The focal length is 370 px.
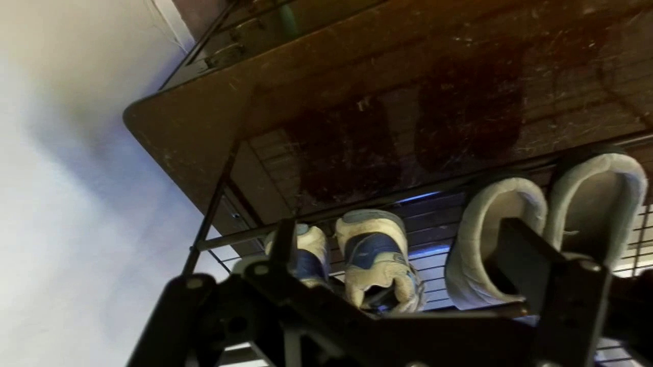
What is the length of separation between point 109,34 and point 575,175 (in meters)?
0.990

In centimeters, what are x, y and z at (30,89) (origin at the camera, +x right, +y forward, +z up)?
(-54.4, 68.5, 17.6)

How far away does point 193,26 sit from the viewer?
46.29 inches

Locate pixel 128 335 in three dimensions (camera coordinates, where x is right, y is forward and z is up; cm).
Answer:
(-41.0, 76.8, -30.7)

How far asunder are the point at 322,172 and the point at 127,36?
0.689 meters

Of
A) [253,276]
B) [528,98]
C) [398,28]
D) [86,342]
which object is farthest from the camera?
[86,342]

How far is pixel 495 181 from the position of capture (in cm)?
40.8

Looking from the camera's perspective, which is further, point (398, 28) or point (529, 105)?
point (529, 105)

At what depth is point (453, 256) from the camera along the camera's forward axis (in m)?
0.490

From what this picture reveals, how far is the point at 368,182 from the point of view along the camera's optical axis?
0.635m

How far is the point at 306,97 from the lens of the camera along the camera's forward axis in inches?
21.02

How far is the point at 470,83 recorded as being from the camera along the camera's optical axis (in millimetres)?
512

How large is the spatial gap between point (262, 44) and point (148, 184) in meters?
0.540

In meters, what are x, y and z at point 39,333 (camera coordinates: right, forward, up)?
(-0.476, 0.617, -0.243)

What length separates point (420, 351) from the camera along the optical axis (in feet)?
0.256

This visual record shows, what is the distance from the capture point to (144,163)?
903 mm

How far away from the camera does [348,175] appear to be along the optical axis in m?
0.627

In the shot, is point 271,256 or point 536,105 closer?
point 271,256

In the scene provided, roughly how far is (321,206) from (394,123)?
21.0 cm

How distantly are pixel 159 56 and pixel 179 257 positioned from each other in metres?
0.558

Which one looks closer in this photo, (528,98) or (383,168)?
(528,98)

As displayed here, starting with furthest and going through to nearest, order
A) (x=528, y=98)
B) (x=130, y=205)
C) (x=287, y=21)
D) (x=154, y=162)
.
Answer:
1. (x=154, y=162)
2. (x=130, y=205)
3. (x=287, y=21)
4. (x=528, y=98)

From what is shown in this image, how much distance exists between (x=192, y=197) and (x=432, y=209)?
42.9 cm
